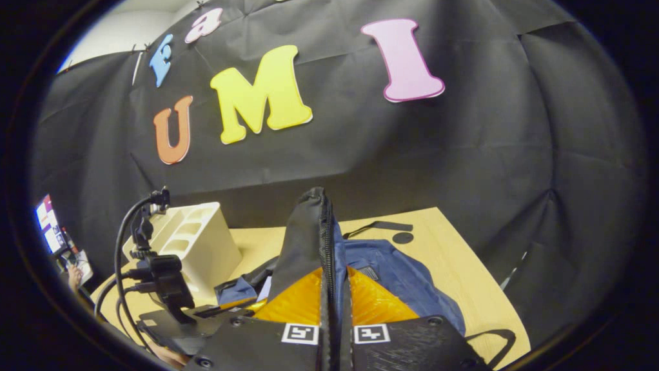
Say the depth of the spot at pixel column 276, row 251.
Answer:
56.1 centimetres
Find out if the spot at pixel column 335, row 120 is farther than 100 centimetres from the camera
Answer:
no
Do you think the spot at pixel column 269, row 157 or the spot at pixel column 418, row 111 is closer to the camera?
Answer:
the spot at pixel column 418, row 111
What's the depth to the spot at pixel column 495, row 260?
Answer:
56.6 centimetres
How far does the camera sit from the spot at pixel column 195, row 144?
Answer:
71.1 centimetres
